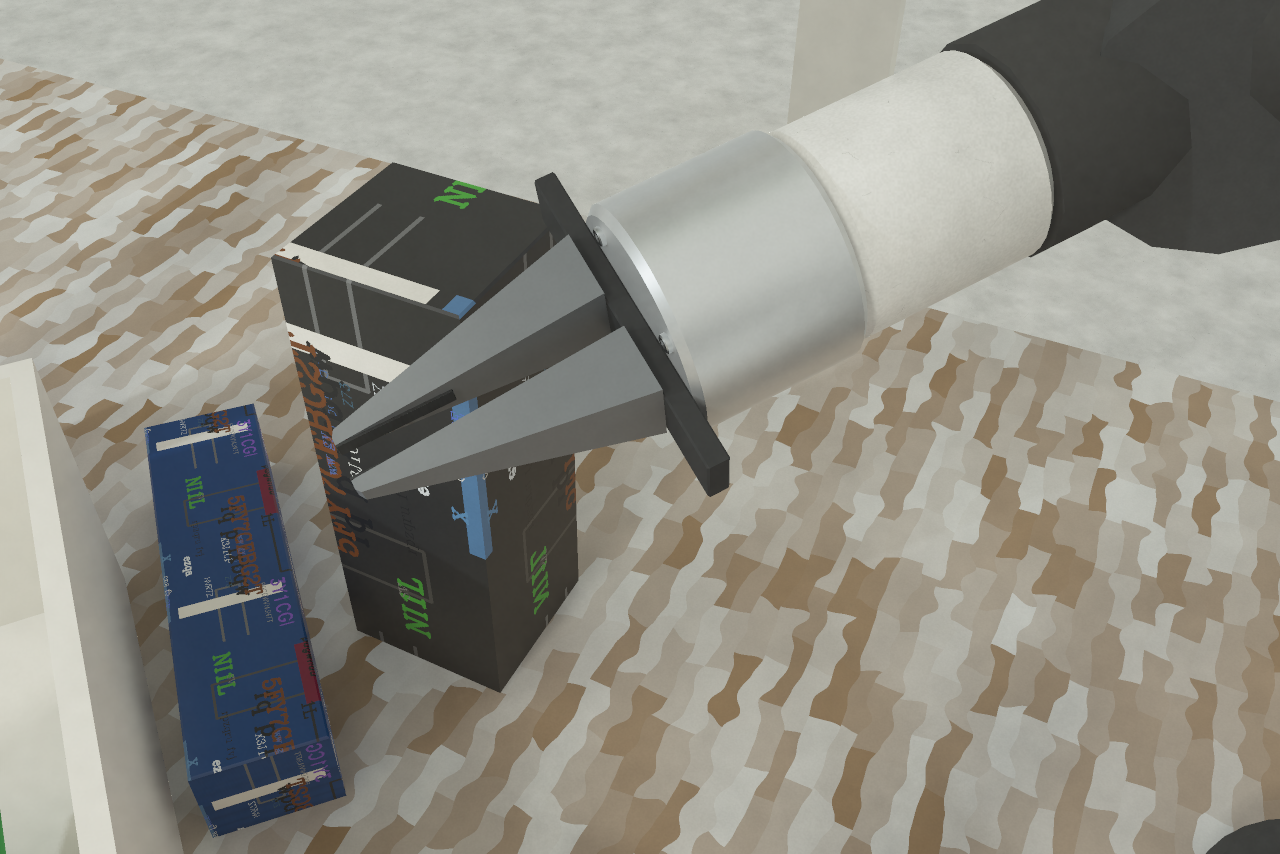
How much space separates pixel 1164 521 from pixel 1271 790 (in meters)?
0.135

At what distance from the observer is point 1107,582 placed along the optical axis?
0.513 metres

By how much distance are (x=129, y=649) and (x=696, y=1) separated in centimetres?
240.4

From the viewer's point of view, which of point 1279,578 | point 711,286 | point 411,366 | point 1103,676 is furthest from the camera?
point 1279,578

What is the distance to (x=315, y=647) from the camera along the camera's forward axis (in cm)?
48.2

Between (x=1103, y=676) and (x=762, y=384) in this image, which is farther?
(x=1103, y=676)

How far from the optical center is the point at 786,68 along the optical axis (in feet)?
7.786

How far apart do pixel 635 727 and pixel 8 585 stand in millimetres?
253

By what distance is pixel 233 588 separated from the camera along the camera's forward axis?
45.5 centimetres

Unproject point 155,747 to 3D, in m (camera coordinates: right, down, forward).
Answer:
(-0.174, 0.115, 0.431)

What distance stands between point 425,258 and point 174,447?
0.207m

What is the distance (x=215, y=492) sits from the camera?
49.2cm

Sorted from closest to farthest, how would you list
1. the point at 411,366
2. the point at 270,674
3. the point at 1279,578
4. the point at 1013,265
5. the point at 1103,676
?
the point at 411,366, the point at 270,674, the point at 1103,676, the point at 1279,578, the point at 1013,265

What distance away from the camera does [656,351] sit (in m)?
0.286

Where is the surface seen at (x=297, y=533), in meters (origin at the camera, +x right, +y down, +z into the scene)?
(-0.151, 0.047, 0.528)

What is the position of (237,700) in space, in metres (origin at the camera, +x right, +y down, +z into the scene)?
(-0.140, 0.095, 0.418)

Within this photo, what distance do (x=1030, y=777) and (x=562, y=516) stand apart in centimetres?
20.0

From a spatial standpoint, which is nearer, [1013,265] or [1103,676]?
[1103,676]

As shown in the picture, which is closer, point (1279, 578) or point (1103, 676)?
point (1103, 676)

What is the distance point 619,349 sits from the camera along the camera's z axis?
11.18 inches

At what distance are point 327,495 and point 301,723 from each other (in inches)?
3.16

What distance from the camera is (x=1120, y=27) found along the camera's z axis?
0.287 metres

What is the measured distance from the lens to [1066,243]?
1.927m
